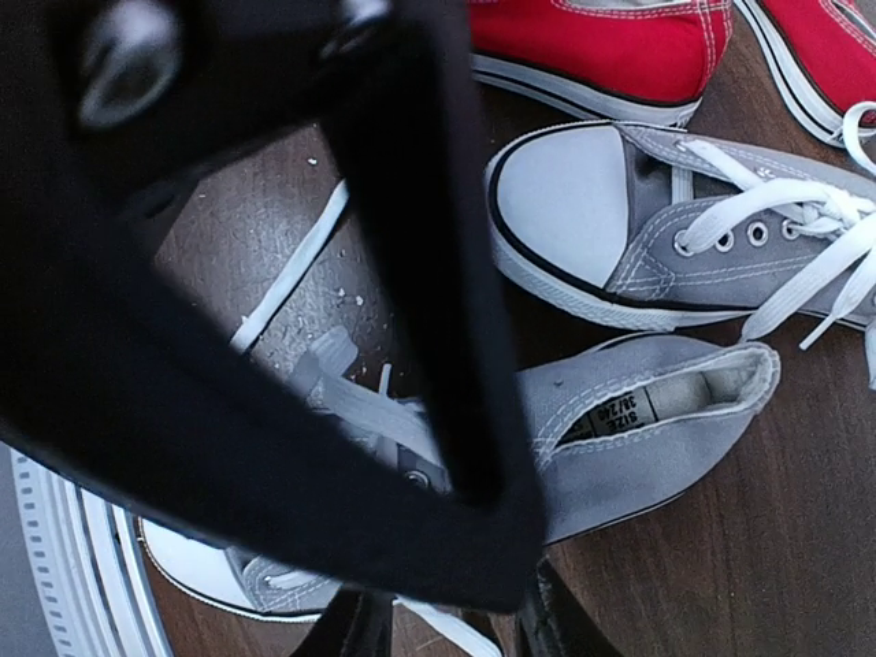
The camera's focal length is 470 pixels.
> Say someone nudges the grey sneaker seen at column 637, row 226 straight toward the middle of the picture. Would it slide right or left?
Left
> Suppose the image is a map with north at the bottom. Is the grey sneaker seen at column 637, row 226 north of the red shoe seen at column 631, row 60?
Yes
